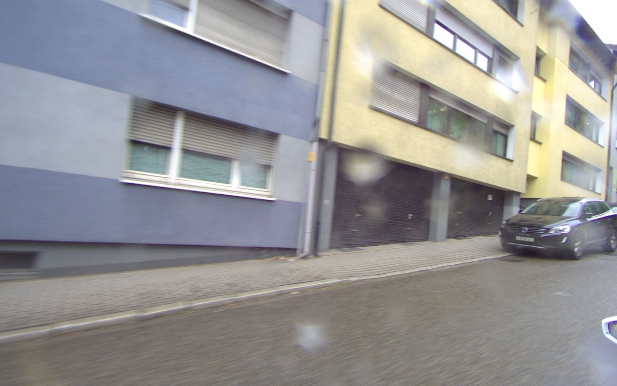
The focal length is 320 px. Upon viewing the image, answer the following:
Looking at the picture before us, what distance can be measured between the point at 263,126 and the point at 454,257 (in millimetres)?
5743

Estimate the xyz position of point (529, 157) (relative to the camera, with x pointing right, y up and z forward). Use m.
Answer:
(10.33, 1.71, 14.93)

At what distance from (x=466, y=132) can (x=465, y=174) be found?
5.45 ft

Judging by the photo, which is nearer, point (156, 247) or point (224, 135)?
point (156, 247)

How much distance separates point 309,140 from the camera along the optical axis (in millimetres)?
7485

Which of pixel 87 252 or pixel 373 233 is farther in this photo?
pixel 373 233

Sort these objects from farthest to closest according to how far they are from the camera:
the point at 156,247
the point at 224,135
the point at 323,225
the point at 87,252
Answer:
the point at 323,225 → the point at 224,135 → the point at 156,247 → the point at 87,252

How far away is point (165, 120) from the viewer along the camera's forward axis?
6010 millimetres

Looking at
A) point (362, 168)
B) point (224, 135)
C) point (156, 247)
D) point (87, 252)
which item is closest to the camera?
point (87, 252)

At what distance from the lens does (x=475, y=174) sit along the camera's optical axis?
1166 centimetres

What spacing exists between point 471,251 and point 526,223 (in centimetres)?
168

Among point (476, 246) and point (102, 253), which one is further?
point (476, 246)

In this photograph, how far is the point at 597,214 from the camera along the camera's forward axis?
9.43 meters

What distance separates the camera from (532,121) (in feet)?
50.9

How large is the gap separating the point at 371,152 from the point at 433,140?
99.4 inches

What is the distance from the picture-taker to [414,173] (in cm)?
1039

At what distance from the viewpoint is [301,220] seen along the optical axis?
727 cm

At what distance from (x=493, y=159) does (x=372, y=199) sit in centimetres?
624

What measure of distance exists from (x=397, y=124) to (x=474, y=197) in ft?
18.7

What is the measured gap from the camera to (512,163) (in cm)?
1328

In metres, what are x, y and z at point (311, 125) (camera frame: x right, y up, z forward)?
(0.03, 1.55, 7.33)

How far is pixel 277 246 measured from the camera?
7260mm

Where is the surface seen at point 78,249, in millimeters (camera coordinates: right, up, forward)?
(-3735, -834, 5087)
